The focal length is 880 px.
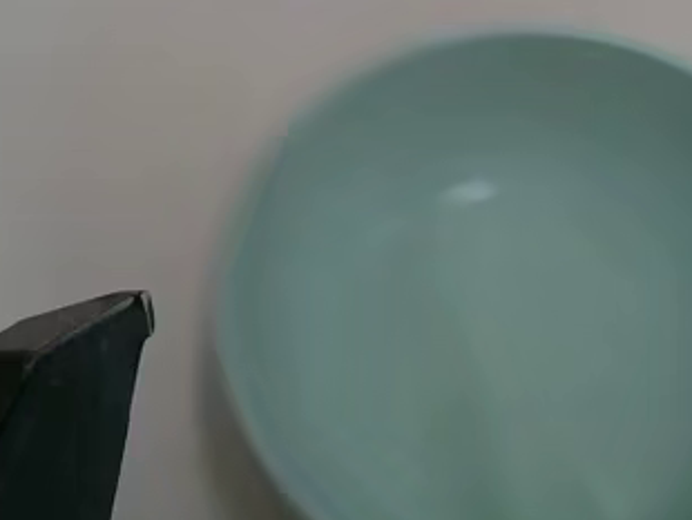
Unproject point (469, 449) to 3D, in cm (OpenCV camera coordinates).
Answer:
(3.0, 4.6, 21.6)

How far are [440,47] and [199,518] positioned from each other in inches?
4.97

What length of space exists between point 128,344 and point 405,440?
0.128 m

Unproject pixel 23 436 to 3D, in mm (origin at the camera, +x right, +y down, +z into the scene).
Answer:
(-25, 14, 72)

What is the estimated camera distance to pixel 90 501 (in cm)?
8.7

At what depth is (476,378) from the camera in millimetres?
223

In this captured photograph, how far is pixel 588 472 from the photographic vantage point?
0.681 feet

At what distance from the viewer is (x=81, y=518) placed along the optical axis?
0.276 ft

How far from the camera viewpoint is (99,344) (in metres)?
0.091

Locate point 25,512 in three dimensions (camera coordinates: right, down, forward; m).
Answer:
(-0.025, 0.020, 0.072)

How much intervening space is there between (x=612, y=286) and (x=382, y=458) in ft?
0.248

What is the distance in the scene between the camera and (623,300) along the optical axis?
9.01 inches

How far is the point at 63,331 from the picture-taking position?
0.086m

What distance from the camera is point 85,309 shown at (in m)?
0.103

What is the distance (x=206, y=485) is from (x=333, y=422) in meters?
0.034

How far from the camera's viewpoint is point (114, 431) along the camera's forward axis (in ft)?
0.316

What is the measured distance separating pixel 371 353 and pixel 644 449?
0.235 feet
